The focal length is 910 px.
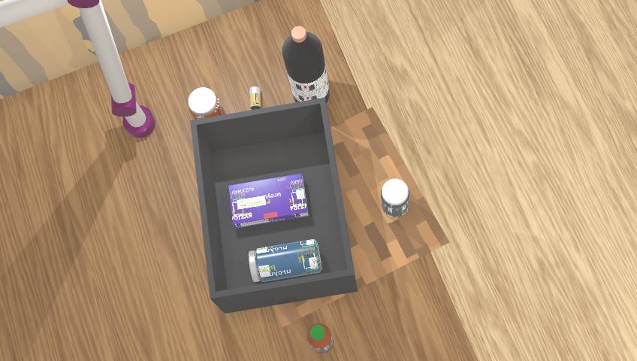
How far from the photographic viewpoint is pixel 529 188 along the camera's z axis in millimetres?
2984

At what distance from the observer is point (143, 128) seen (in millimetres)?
2138

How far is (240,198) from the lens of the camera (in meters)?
2.060

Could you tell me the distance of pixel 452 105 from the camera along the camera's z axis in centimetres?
310.0

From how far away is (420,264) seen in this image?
2.017m

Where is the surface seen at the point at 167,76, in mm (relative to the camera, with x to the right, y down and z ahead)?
(-368, -255, 2216)

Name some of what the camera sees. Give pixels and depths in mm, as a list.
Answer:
- battery (255, 98): 2150 mm
- jar (395, 198): 1963 mm

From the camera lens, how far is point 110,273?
2.068m

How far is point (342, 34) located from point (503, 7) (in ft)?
1.899

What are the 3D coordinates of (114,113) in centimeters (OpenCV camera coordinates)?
(-45.7, -15.1, 203.2)

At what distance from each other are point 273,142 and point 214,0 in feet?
1.241

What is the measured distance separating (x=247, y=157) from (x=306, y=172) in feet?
0.474

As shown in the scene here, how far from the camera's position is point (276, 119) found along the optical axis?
202.3cm

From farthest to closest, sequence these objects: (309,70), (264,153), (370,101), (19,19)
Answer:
1. (370,101)
2. (264,153)
3. (309,70)
4. (19,19)

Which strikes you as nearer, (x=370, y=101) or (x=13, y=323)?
(x=13, y=323)

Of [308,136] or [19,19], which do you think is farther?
[308,136]

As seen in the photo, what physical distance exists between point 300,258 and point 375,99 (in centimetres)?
127.0

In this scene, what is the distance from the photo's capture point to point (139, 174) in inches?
84.26
